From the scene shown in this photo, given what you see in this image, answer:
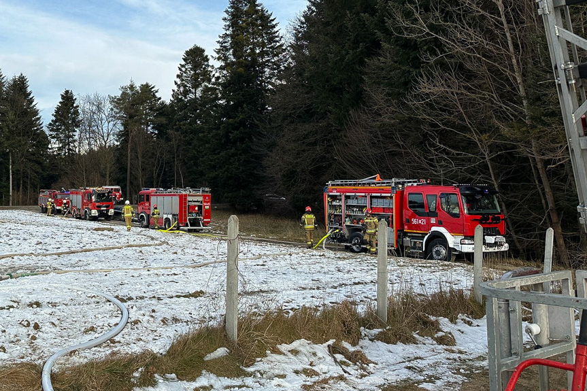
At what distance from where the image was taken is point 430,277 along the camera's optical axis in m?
11.5

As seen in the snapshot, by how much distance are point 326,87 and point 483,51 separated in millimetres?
14972

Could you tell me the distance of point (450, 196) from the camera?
1716 centimetres

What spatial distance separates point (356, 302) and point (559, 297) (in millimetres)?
5505

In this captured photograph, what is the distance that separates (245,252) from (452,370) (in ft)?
38.1

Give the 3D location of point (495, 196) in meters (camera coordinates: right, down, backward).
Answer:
(7.13, 0.05, -17.69)

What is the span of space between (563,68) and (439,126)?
20.0 meters

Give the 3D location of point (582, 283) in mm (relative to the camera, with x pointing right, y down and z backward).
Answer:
(2071, 633, -3588)

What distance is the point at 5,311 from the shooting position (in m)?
6.64

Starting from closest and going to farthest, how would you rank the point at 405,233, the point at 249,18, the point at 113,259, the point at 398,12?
1. the point at 113,259
2. the point at 405,233
3. the point at 398,12
4. the point at 249,18

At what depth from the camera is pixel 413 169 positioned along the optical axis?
26000 millimetres

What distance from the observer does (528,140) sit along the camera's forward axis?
1717cm

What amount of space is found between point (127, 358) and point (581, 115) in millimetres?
4463

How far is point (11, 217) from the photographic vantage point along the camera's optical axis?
1457 inches

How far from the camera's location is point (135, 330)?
641cm

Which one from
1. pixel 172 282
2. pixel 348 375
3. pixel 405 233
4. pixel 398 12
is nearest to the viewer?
pixel 348 375

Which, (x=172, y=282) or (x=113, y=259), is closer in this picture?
(x=172, y=282)

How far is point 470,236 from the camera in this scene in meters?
16.6

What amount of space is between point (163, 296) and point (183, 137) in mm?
57107

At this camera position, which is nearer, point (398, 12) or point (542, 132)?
point (542, 132)

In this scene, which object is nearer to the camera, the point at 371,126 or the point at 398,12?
the point at 398,12

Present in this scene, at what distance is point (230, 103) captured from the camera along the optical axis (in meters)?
48.7

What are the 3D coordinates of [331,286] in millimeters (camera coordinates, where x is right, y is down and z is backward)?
(772, 1848, -10156)
